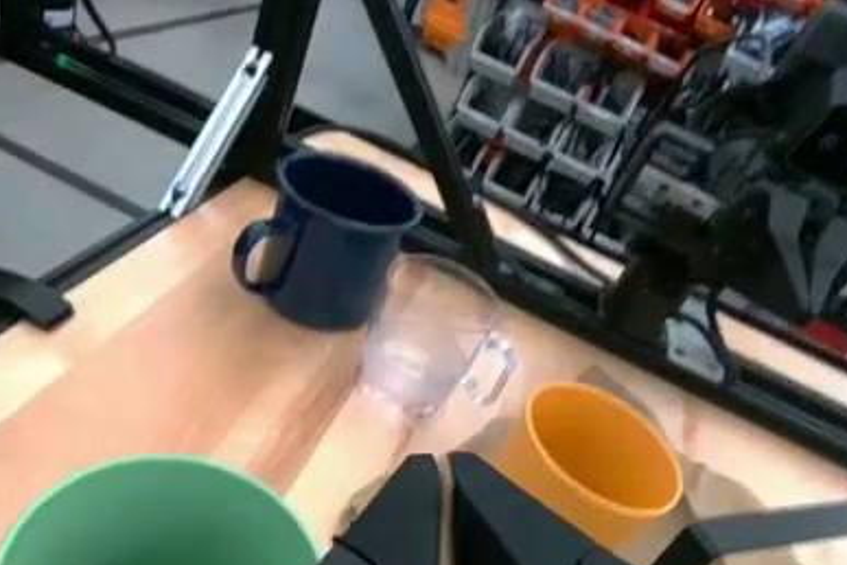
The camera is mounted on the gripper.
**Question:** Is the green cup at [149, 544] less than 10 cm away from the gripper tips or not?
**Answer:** No.

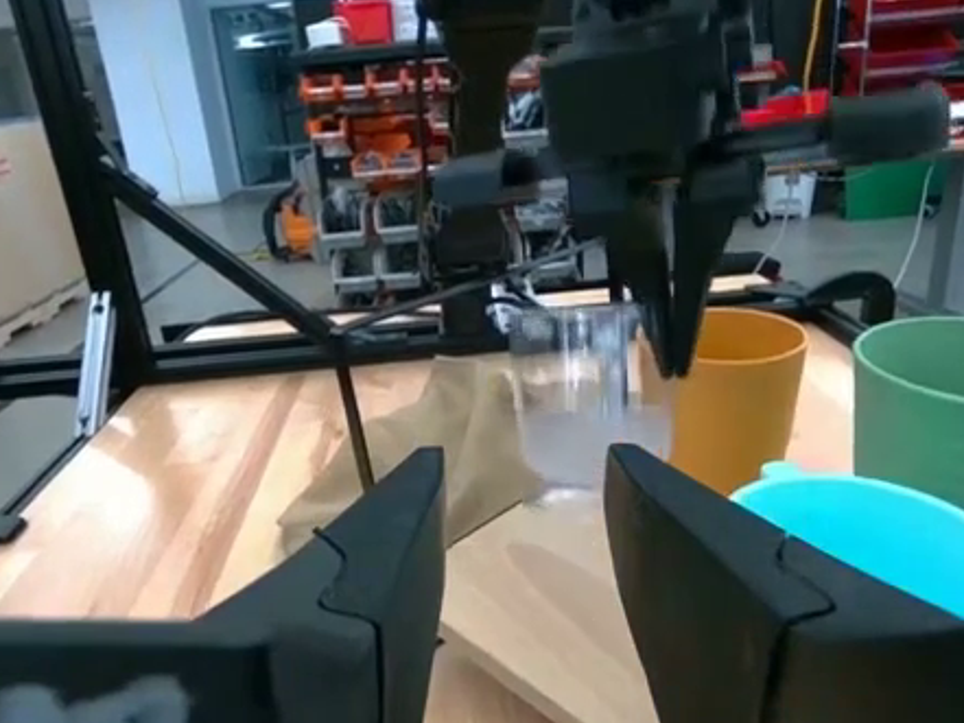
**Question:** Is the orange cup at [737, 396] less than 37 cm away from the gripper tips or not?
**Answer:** Yes.

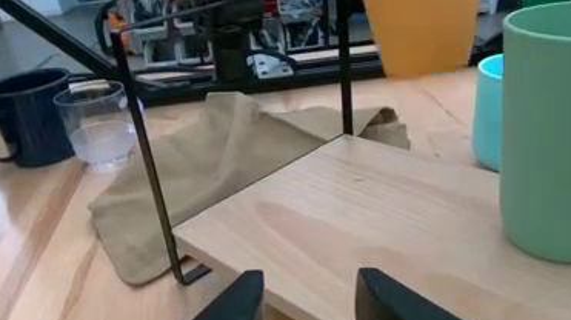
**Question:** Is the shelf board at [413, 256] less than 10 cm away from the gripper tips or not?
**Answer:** No.

